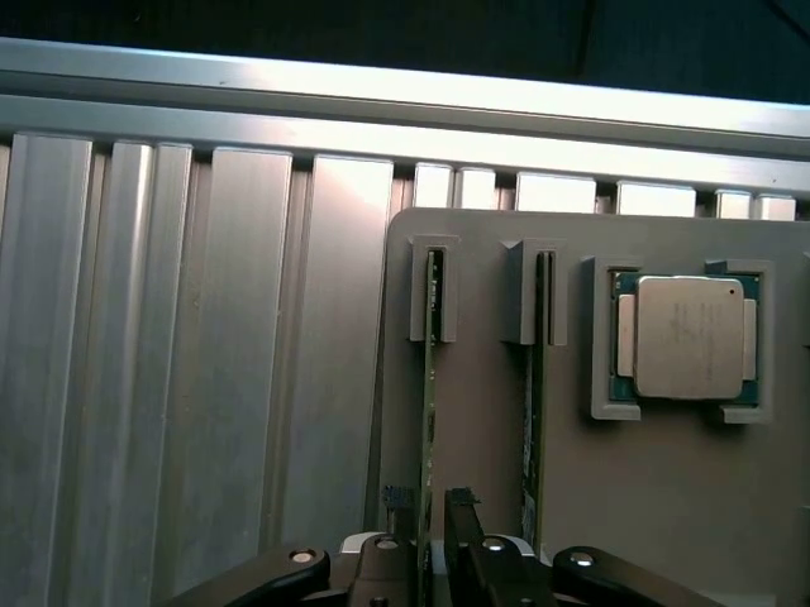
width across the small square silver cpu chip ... 38 millimetres
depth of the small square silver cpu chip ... 172 millimetres
